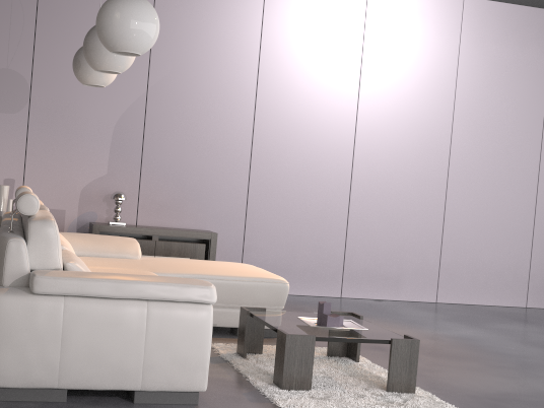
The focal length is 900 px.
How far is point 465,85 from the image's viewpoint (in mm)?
8844

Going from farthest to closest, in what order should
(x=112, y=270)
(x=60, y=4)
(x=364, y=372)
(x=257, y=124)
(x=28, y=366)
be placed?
(x=257, y=124) > (x=60, y=4) > (x=112, y=270) > (x=364, y=372) > (x=28, y=366)

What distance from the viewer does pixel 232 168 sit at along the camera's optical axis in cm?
823

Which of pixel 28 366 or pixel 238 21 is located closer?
pixel 28 366

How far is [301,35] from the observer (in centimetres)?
836

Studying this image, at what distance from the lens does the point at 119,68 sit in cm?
512

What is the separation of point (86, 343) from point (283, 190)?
4.77 metres

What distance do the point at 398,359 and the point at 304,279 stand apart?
4.02m

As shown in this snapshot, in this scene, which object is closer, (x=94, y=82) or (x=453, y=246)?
(x=94, y=82)

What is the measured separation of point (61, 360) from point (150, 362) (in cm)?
37

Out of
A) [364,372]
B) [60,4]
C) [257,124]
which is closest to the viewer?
[364,372]

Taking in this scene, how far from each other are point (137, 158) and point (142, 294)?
4312 mm

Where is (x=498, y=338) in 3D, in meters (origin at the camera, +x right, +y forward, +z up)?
(1.70, 6.78, -1.01)

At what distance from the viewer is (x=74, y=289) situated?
3.71m

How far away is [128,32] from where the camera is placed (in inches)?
166

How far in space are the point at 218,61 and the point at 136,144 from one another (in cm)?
107

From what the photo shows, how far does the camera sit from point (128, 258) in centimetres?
619

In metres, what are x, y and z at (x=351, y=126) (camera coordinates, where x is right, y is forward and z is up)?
(0.75, 8.53, 0.73)

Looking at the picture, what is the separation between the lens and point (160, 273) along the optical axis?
5639 millimetres

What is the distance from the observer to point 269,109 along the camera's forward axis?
327 inches

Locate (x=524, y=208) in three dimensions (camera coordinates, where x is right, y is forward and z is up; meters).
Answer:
(2.53, 9.08, -0.05)

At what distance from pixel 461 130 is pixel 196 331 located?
559 cm
